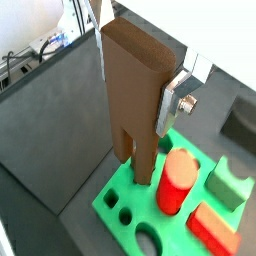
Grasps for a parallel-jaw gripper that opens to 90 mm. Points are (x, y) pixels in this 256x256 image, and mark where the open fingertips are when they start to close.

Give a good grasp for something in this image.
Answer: [[157, 164], [197, 195]]

